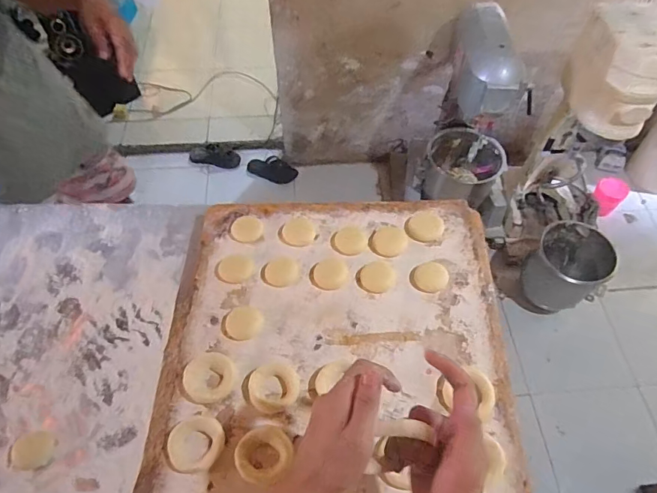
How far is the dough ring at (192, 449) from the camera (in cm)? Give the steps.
Endpoints: (166, 443), (224, 443)
Actual span: about 6.9 cm
Span in the image = 224 - 166 = 58 px
Focal length: about 430 px
Depth = focal length * actual span / span in the image = 430 * 6.9 / 58 = 51.2 cm
